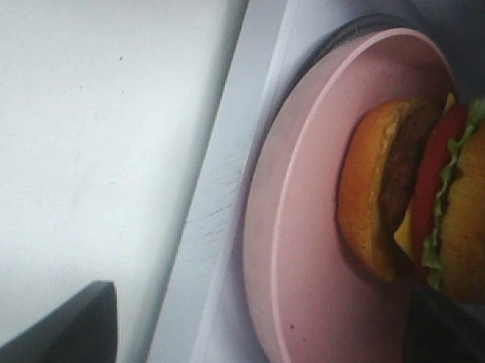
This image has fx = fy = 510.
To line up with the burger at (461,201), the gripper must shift right.
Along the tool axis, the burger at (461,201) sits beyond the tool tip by 122 mm.
